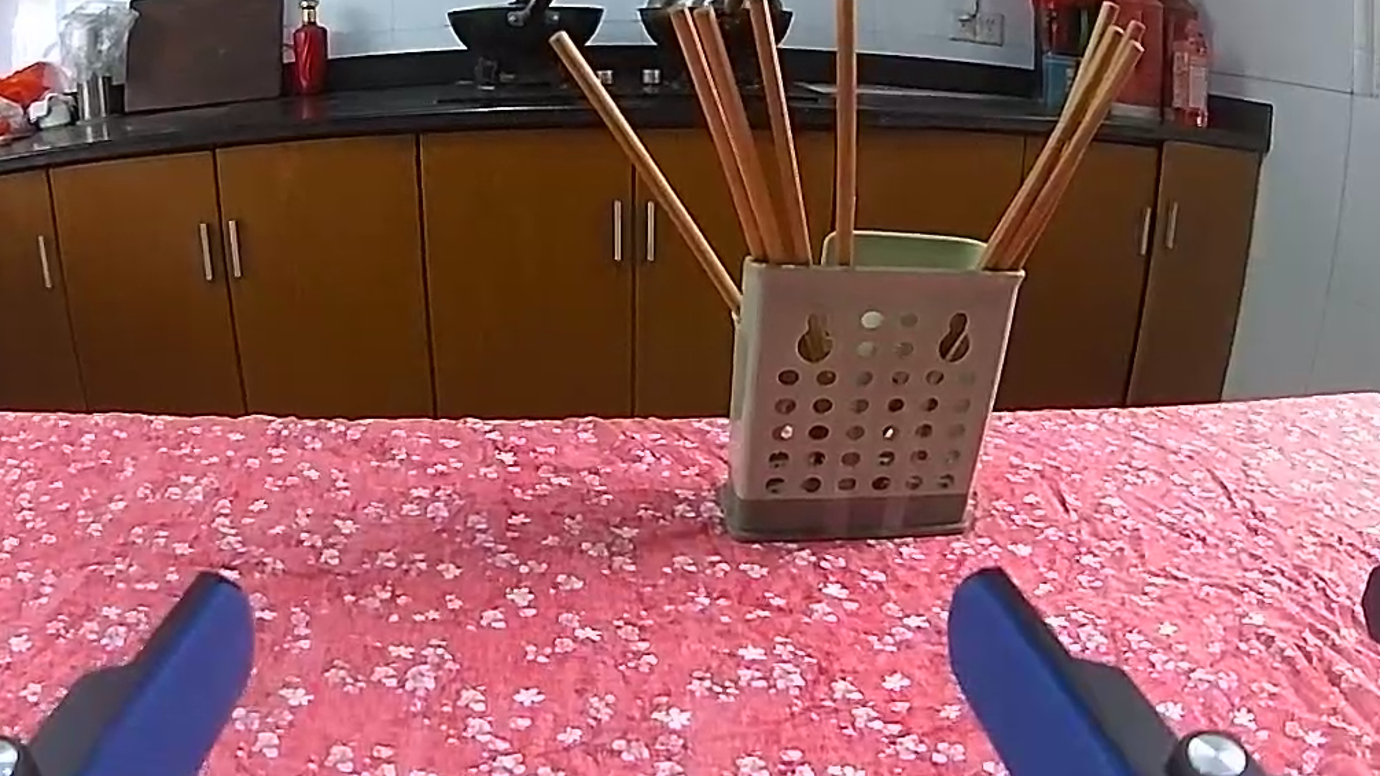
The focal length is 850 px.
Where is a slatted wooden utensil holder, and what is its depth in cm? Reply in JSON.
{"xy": [863, 390], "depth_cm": 36.7}
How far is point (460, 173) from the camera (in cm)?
139.2
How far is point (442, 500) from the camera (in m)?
0.429
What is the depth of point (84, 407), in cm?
146.3
